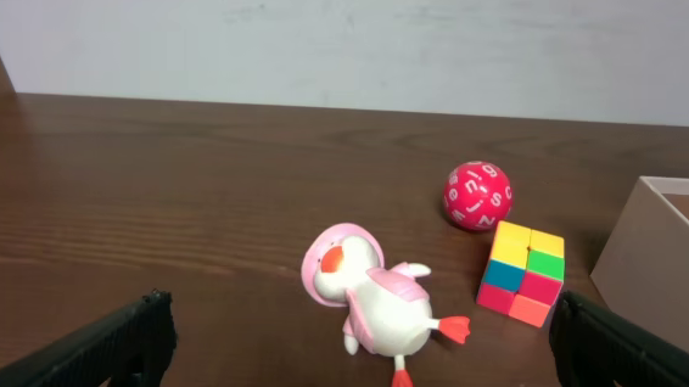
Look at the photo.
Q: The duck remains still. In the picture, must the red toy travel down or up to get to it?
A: Down.
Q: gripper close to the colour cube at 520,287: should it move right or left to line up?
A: Right.
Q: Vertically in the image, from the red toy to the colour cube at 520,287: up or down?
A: Down.
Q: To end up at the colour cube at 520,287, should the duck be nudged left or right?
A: Right.
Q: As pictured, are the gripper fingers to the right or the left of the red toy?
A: Left.
